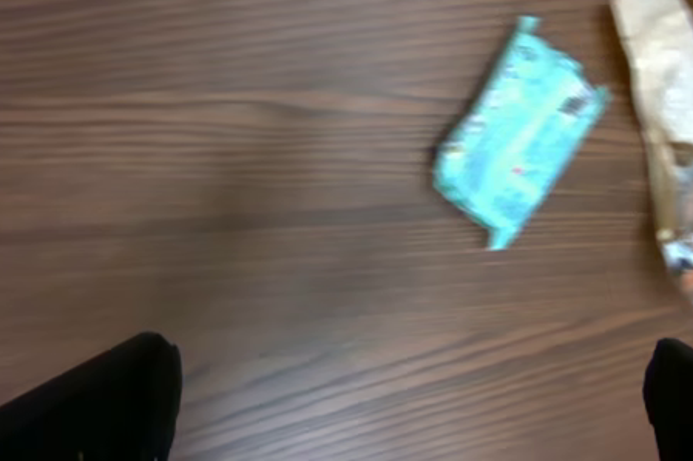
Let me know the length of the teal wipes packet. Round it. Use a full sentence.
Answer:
The real-world length of the teal wipes packet comes to approximately 12 centimeters.
